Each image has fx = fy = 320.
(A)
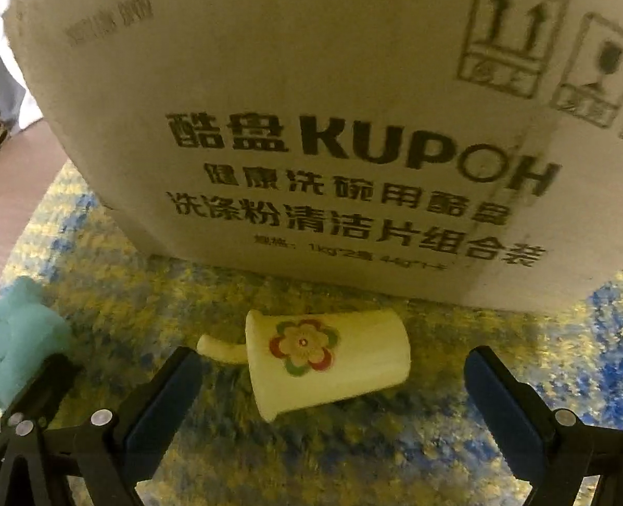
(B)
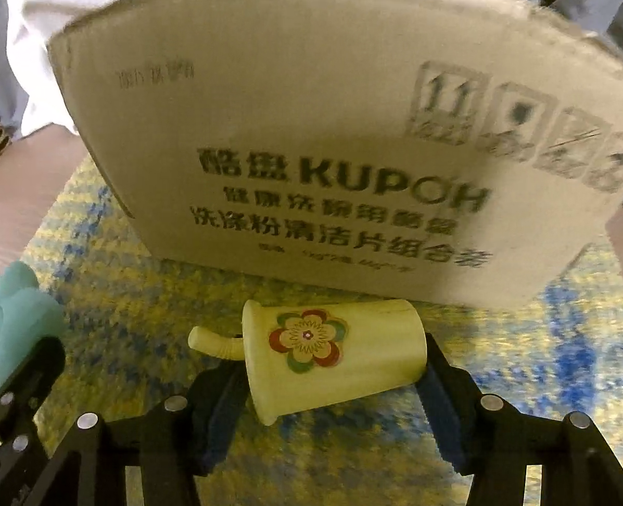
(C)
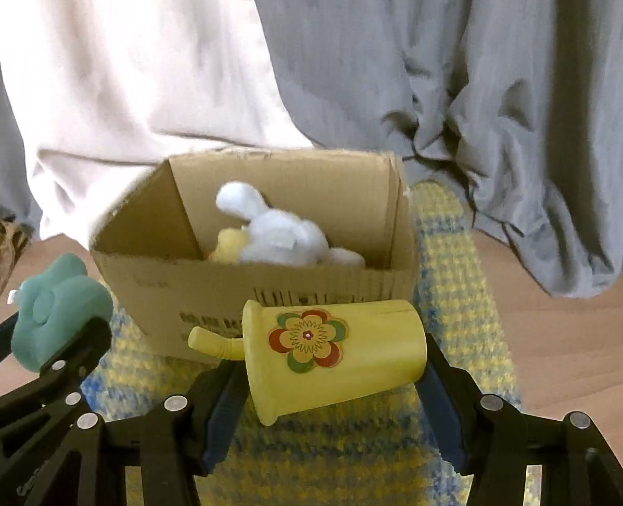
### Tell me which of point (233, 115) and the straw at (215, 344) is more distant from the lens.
point (233, 115)

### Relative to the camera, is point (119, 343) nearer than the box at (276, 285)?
no

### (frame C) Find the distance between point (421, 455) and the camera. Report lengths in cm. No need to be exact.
roughly 21 centimeters

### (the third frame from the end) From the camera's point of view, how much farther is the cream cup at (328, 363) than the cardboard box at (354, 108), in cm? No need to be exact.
roughly 4 centimeters

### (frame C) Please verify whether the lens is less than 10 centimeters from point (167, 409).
yes

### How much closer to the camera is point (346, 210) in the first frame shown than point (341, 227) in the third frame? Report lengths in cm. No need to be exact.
24 centimeters

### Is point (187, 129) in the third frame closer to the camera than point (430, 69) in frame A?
no

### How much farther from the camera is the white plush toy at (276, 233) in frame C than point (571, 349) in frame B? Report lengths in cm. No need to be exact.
12 centimeters

